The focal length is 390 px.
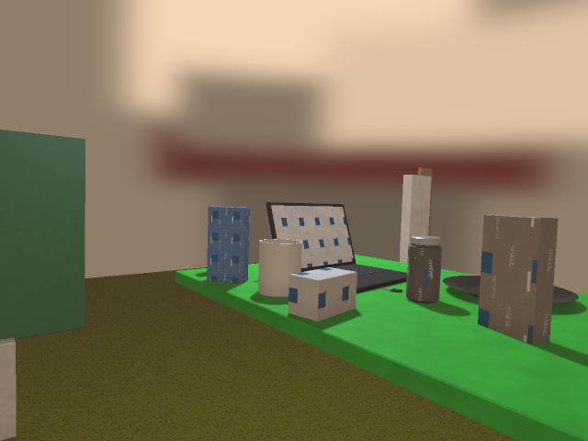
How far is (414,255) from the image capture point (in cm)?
77.3

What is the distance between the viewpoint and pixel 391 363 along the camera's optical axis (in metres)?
0.490

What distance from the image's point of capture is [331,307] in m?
0.659

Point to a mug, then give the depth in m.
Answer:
(277, 265), 0.783 m

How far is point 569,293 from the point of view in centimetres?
82.4

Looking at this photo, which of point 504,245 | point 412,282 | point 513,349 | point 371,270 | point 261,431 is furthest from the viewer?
point 261,431

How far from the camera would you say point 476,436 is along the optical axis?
1.708 meters

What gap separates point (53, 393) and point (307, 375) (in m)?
1.323

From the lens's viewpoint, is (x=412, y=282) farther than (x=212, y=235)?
No

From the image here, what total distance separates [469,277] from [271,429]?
1202 millimetres

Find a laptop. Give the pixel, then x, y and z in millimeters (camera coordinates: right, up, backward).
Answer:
(325,241), at (90, -58, -1097)

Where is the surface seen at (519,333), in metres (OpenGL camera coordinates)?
(0.336, -0.169, -0.577)

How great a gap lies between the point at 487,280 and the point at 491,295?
24mm

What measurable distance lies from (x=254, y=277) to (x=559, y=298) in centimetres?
67.5

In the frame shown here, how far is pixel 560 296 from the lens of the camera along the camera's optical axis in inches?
32.25

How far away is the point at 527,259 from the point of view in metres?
0.567

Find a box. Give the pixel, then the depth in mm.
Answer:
(228, 244), 900 mm

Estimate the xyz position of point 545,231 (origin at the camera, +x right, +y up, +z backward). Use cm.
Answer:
(36.0, -1.6, -55.5)

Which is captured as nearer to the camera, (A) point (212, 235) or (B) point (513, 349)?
(B) point (513, 349)

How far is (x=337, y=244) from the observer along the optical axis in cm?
112.9
